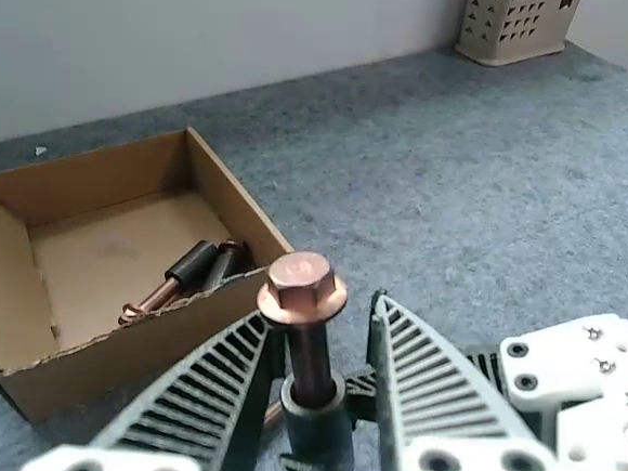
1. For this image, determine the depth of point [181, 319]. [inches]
9.8 inches
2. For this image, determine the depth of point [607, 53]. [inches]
32.6 inches
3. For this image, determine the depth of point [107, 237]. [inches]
13.3 inches
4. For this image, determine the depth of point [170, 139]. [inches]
14.0 inches
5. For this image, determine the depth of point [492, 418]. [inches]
3.3 inches
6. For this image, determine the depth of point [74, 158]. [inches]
12.9 inches
